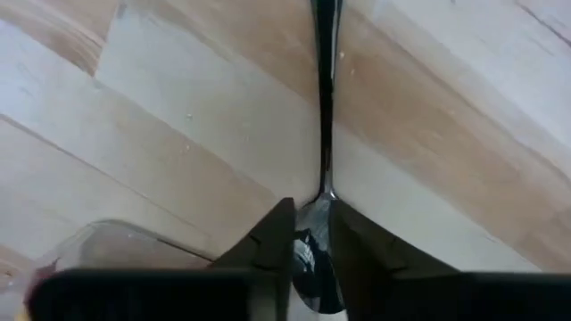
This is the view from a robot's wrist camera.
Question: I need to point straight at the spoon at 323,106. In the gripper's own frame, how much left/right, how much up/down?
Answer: You'd move 0.4 centimeters to the right and 3.6 centimeters up.

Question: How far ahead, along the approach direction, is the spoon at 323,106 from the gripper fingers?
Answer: 2.0 centimeters along the approach axis.

